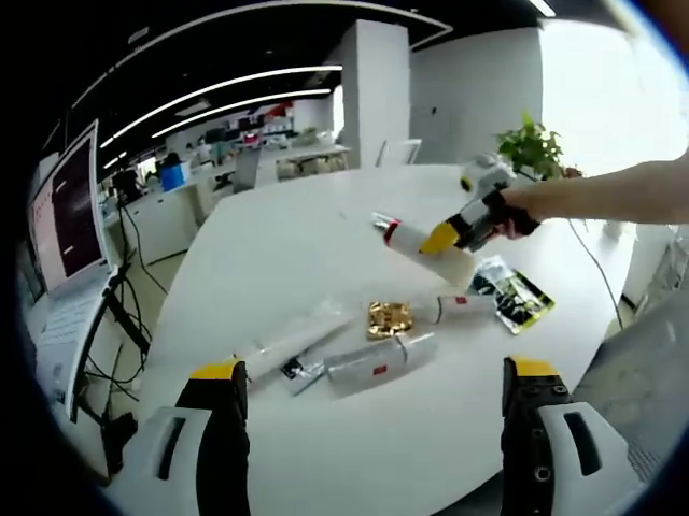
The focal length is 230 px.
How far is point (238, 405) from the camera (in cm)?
6.8
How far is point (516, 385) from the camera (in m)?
0.067
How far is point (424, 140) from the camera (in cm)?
286.0
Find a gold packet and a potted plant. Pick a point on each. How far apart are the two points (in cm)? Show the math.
Gold packet: pixel (389, 317), depth ≈ 29.1 cm
Potted plant: pixel (532, 149), depth ≈ 69.5 cm
Gap across the image ≈ 88.7 cm
Depth gap = 69.5 - 29.1 = 40.4 cm
Total distance = √(gap across the image² + depth gap²) = √(88.7² + 40.4²) = 97.5 cm
